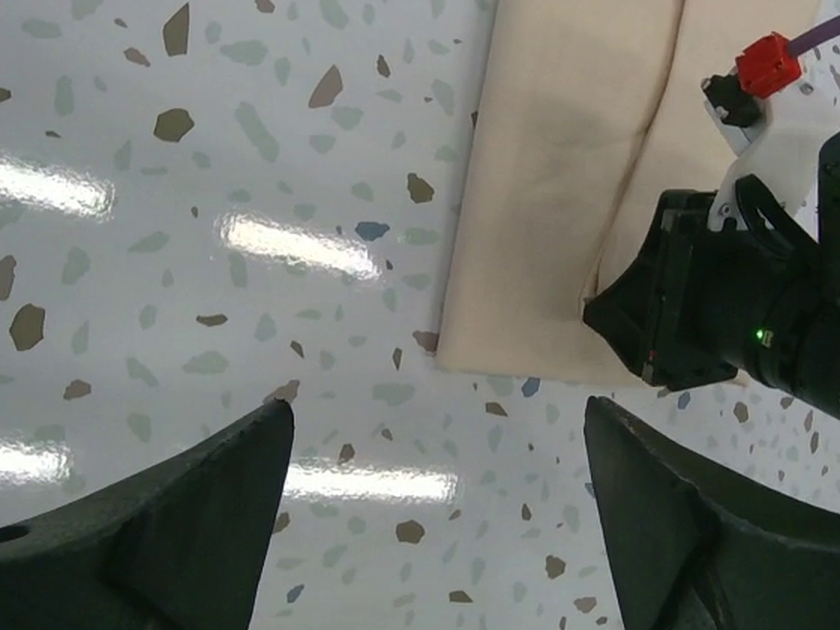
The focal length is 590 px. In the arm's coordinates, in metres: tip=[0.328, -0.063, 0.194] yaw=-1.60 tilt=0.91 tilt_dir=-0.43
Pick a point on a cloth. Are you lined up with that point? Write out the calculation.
Cloth: at (609, 33)
Spot straight below the gripper: (293, 345)
Error right in the picture ≈ 0.183 m
Error up in the picture ≈ 0.189 m
Picture right, in the arm's axes = (cos(yaw), sin(yaw)) = (cos(-1.60), sin(-1.60)) = (-0.029, -1.000)
Picture up, in the arm's axes = (-sin(yaw), cos(yaw)) = (1.000, -0.029)
Move = error right * picture right + error up * picture up = 0.183 * (-0.029, -1.000) + 0.189 * (1.000, -0.029) = (0.184, -0.188) m
Goal = tip + move = (0.328, -0.063) + (0.184, -0.188) = (0.512, -0.251) m
Distance to move = sqrt(0.184^2 + (-0.188)^2) = 0.263 m
Lined up (within 0.02 m)? 0.263 >= 0.02, so no
